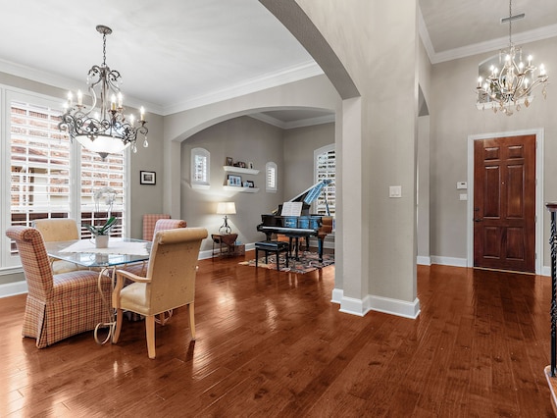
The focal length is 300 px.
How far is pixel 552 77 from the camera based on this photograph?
15.5 feet

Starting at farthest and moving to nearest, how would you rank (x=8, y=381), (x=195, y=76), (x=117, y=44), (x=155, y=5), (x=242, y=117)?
1. (x=242, y=117)
2. (x=195, y=76)
3. (x=117, y=44)
4. (x=155, y=5)
5. (x=8, y=381)

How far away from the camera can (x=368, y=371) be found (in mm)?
2185

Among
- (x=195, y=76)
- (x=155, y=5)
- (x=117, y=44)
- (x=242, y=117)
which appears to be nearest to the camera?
(x=155, y=5)

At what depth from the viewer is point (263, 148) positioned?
319 inches

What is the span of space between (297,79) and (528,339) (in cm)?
393

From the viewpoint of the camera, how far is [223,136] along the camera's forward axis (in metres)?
6.93

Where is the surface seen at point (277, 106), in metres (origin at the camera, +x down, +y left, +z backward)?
(-1.55, 0.02, -4.58)

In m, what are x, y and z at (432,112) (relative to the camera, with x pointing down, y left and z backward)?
(-1.84, -2.94, -5.73)

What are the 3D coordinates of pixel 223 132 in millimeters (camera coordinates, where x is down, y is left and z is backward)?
(-1735, 1264, -6923)

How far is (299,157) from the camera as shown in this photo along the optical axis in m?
8.56

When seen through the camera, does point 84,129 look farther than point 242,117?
No

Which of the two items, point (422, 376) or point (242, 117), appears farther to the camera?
point (242, 117)

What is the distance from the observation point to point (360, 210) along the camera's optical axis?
333cm

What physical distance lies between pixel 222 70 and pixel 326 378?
4.10 meters

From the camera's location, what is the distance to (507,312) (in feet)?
10.8

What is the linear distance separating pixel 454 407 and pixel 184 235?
2.14m

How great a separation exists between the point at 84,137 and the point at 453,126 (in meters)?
5.78

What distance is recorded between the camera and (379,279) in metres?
3.46

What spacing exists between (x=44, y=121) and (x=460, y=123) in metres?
6.76

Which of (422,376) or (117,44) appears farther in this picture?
(117,44)

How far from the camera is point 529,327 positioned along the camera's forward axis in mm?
2900

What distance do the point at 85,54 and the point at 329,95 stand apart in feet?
10.4
